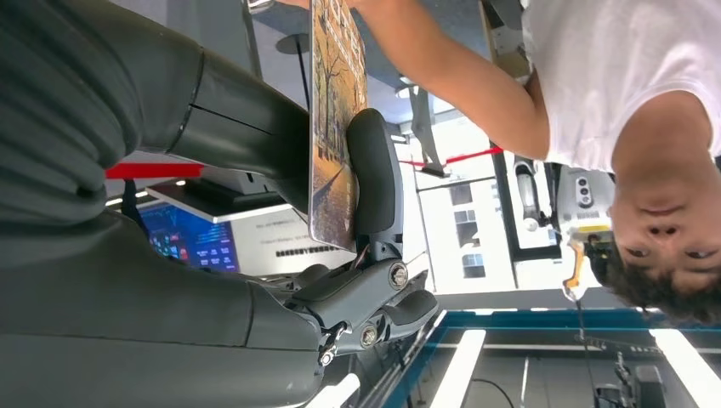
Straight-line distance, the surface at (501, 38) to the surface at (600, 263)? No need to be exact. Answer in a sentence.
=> My estimate is 6 ft.
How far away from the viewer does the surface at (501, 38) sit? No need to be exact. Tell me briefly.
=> 9 ft from the camera.
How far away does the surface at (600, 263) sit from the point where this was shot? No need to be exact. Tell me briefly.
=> 6 ft from the camera.
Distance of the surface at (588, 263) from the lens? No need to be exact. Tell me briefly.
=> Depth: 6 ft.
